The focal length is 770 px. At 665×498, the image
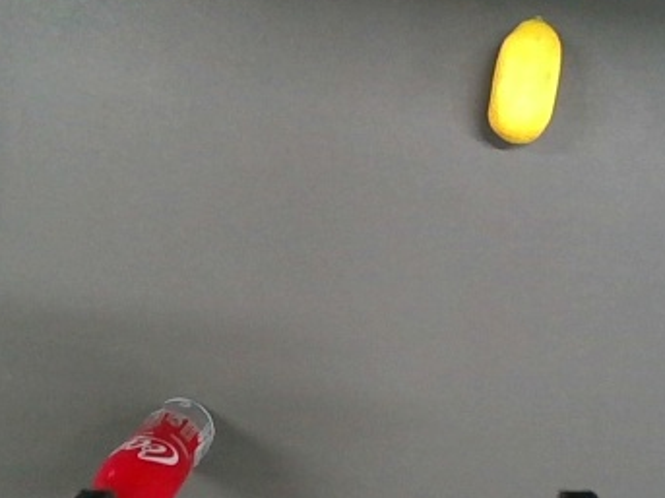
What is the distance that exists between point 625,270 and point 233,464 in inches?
13.30

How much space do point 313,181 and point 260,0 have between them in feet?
0.440

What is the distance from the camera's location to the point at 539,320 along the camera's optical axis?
0.580 metres

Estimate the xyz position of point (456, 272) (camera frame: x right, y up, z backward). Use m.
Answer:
(0.094, -0.018, -0.578)

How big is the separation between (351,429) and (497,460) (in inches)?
4.63

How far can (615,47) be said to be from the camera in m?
0.546

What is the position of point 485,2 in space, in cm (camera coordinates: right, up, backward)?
(11.0, 17.7, -54.6)

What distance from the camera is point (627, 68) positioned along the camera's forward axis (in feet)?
1.795

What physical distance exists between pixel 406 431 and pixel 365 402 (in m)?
0.040

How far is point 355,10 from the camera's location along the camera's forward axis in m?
0.551

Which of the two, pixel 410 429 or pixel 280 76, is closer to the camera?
pixel 280 76

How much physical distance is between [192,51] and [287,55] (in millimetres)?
69

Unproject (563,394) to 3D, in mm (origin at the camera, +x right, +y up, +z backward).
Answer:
(179, -113, -589)

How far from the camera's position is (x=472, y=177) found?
56.6 cm

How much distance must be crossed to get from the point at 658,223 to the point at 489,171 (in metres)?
0.133

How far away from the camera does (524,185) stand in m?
0.563

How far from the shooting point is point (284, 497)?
2.012 ft

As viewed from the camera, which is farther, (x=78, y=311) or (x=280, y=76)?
(x=78, y=311)

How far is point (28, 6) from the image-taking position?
1.854ft

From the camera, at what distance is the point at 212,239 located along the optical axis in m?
0.584
